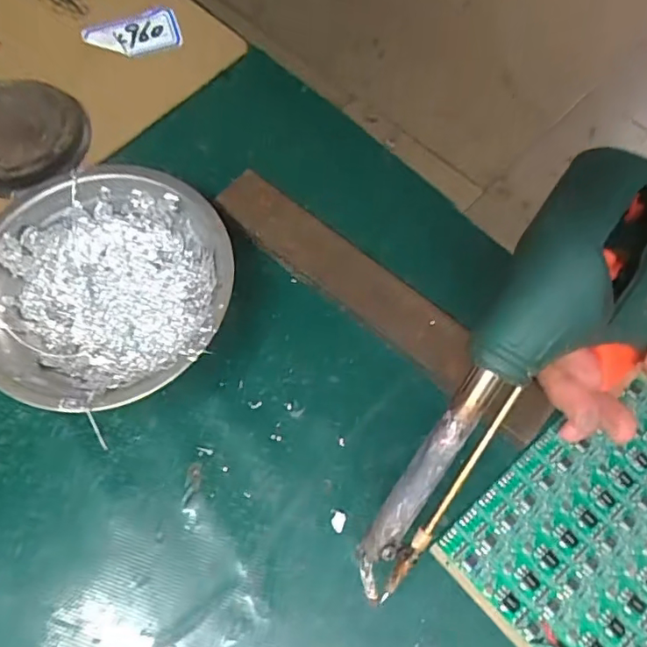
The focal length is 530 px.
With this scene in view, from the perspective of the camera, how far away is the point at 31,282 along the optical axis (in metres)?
0.283

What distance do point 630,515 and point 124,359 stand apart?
26.0cm

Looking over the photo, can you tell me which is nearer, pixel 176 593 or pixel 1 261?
pixel 176 593

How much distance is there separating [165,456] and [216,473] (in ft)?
0.090

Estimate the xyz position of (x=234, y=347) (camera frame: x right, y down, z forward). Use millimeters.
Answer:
(-47, 13, 284)

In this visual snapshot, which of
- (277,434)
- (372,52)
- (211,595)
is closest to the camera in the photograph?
(211,595)

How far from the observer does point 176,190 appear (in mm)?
277

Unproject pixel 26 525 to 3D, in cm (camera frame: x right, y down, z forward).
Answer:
(-14.2, 9.7, 24.9)

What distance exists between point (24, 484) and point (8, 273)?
0.106 meters

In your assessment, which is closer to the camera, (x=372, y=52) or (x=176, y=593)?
(x=176, y=593)

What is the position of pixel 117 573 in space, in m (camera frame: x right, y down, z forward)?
(-0.096, 0.117, 0.240)

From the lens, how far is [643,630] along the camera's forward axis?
0.731 ft

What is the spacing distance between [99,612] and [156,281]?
0.538 ft

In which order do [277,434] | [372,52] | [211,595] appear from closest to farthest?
[211,595], [277,434], [372,52]

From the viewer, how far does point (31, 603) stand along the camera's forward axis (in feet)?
0.775

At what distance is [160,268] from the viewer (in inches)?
11.51

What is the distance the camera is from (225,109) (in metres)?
0.333

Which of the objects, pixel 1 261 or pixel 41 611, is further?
pixel 1 261

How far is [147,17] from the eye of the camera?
0.351m

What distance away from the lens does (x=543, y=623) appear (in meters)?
0.226

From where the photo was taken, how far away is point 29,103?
0.324 m

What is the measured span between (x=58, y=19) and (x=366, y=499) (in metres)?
0.357
